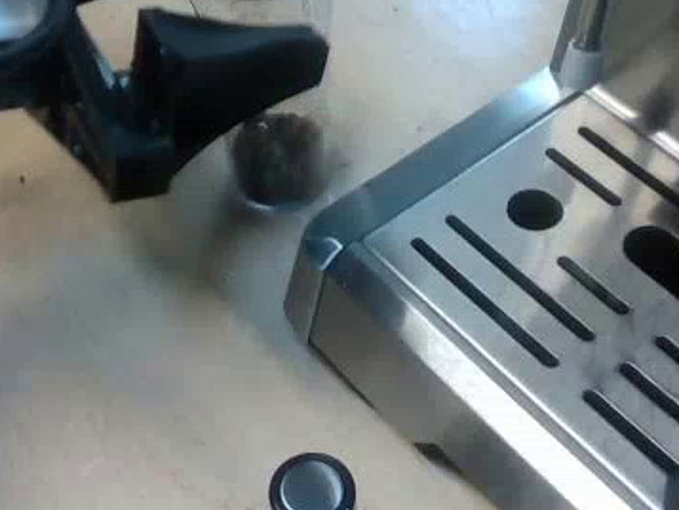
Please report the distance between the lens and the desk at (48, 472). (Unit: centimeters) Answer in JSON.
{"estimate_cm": 40.5}
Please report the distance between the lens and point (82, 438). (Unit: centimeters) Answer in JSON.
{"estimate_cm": 41.4}
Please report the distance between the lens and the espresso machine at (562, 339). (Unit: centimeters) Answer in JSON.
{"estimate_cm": 36.9}
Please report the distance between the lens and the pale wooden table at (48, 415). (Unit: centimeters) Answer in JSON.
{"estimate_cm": 42.0}
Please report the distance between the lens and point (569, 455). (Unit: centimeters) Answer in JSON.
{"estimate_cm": 34.6}
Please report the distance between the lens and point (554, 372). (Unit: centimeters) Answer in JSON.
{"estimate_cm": 36.2}
